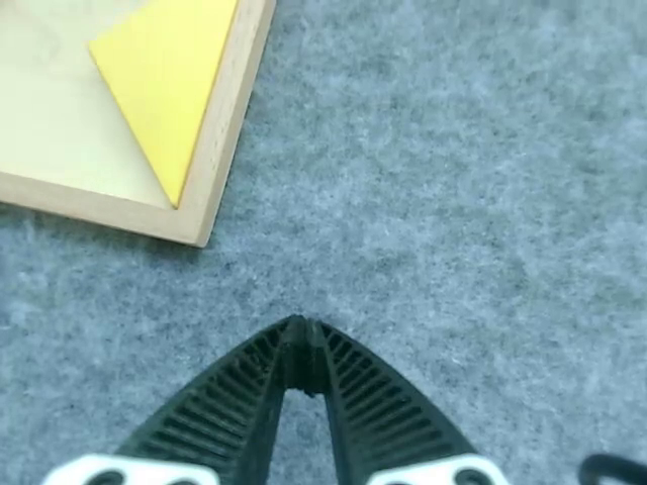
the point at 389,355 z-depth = 14 cm
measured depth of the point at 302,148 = 15 cm
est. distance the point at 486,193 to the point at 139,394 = 13 cm
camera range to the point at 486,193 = 14 cm
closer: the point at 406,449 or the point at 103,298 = the point at 406,449
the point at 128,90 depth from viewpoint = 15 cm
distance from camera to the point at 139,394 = 14 cm
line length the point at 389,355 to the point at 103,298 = 10 cm
